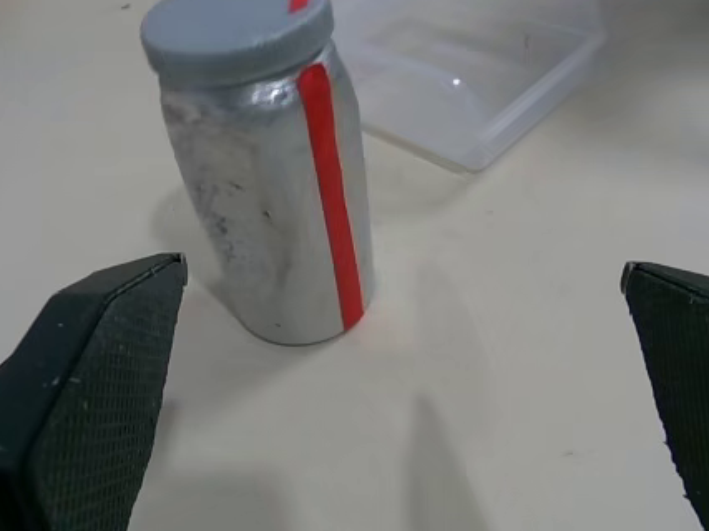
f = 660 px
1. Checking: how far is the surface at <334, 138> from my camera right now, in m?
~0.172 m
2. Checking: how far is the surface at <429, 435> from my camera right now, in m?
~0.195 m
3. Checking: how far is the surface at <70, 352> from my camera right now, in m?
~0.068 m
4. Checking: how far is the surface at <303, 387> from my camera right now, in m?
~0.214 m
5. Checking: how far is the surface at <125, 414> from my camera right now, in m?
~0.079 m
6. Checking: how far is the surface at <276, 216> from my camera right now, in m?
~0.178 m
